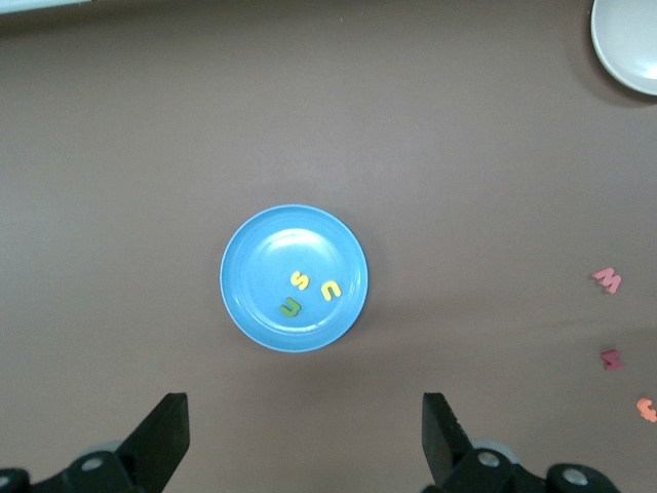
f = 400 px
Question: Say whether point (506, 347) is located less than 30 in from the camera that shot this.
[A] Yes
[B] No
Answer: A

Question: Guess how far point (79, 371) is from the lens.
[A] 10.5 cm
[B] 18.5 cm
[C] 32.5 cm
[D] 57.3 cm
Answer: D

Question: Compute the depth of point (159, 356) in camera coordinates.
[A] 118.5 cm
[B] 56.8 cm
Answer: B

